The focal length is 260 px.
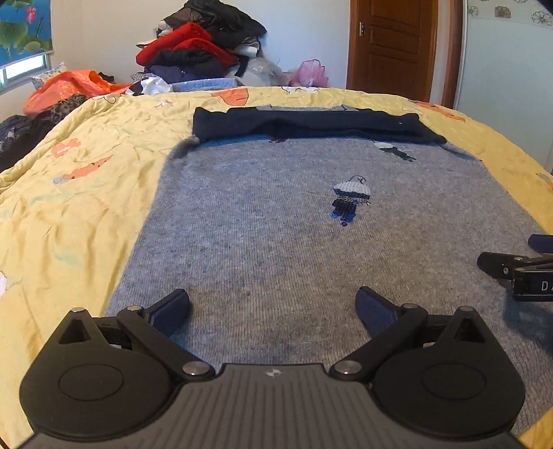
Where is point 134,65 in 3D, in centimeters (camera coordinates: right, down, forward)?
(-135.5, -161.9, 188.5)

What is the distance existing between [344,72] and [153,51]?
5.354 ft

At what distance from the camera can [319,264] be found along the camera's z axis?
0.163m

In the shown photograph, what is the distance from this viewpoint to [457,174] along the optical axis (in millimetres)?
266

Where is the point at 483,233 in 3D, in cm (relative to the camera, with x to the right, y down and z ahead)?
(19.5, 0.3, 18.0)

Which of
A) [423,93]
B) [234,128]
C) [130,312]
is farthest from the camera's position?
[423,93]

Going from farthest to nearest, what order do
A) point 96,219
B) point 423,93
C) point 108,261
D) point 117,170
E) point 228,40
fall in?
1. point 423,93
2. point 228,40
3. point 117,170
4. point 96,219
5. point 108,261

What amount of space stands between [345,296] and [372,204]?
10.2 cm

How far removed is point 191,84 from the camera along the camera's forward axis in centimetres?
79.3

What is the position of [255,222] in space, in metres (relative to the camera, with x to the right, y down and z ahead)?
(-0.013, -0.006, 0.195)

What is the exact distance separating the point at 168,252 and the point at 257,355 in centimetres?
9.7

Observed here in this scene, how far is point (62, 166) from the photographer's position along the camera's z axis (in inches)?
12.31

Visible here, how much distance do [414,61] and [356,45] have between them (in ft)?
1.996

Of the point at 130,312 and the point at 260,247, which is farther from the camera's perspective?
the point at 260,247

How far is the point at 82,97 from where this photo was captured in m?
0.591

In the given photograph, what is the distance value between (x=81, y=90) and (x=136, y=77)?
2.910ft

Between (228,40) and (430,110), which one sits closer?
(430,110)

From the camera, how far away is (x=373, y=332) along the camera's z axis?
114mm

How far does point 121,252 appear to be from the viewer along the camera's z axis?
6.90 inches

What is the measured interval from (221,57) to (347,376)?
1.883 meters

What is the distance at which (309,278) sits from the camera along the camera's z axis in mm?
155

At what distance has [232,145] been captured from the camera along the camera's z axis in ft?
1.010

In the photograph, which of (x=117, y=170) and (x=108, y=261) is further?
(x=117, y=170)
